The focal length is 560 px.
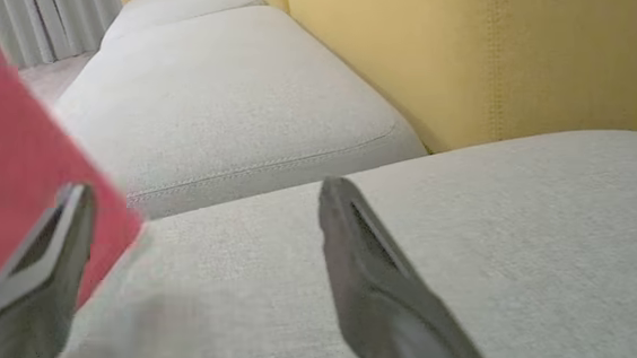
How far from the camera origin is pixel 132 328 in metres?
0.315

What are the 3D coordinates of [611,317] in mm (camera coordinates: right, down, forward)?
(136, 65, 299)

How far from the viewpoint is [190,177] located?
61.5cm

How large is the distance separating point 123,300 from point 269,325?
100mm

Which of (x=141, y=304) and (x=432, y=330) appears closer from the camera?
(x=432, y=330)

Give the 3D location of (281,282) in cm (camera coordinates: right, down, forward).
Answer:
(-2.3, 6.3, 34.2)

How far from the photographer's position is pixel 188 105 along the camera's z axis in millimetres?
756

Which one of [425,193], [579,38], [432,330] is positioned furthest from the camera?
[579,38]

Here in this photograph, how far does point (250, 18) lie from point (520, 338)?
1194 millimetres

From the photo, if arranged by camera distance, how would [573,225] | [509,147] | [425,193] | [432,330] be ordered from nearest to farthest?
[432,330]
[573,225]
[425,193]
[509,147]

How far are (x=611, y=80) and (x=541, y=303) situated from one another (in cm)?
39.7

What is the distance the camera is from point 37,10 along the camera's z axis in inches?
127.39

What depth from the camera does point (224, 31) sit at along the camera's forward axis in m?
1.226

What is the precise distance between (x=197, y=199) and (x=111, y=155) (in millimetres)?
133

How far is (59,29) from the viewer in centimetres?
331.3

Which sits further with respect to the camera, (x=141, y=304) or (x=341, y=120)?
(x=341, y=120)

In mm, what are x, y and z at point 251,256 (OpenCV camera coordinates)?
(-45, 52, 374)

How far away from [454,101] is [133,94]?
0.489 m

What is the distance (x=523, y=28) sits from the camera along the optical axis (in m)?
0.592

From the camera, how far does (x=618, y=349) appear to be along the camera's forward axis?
0.919 ft

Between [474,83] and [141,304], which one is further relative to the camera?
[474,83]

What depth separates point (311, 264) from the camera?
0.358 meters
